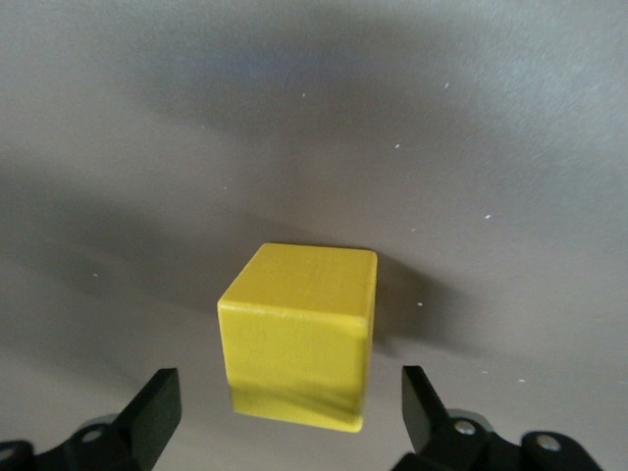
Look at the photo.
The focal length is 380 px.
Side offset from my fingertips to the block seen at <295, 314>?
Probably 0.004 m right.

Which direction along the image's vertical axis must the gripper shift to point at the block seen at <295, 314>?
Nudge it up.

